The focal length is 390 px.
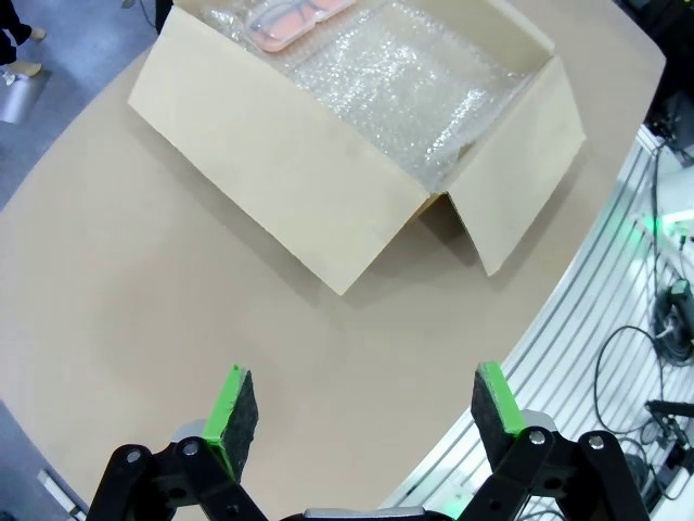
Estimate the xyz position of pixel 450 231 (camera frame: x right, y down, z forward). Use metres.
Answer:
(0.115, -0.038, 0.424)

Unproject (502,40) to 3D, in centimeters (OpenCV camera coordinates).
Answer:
(19.1, -27.6, 39.9)

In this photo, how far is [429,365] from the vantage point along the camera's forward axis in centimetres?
40.1

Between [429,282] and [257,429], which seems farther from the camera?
[429,282]

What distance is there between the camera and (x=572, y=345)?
1.881 feet

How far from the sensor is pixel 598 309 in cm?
58.7

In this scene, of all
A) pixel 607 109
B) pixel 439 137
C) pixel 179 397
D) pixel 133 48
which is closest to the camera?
pixel 179 397

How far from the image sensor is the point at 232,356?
384 mm

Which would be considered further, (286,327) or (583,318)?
(583,318)

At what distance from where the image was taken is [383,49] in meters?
0.437

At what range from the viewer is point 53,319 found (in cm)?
36.7

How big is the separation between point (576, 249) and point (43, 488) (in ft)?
5.543

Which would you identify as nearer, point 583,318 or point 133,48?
point 583,318

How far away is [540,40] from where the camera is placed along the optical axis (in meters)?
0.365

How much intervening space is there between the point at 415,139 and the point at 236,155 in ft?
0.645

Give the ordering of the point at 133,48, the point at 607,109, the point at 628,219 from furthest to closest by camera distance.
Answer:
the point at 133,48 → the point at 628,219 → the point at 607,109

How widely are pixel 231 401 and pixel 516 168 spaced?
34.2 centimetres

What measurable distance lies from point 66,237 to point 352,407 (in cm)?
38.2

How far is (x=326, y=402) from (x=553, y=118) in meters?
0.391

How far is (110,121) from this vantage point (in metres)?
0.405

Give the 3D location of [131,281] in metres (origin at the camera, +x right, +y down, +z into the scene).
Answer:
(-0.233, 0.016, 0.384)

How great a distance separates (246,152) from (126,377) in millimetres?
270

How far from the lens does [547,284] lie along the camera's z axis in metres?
0.427
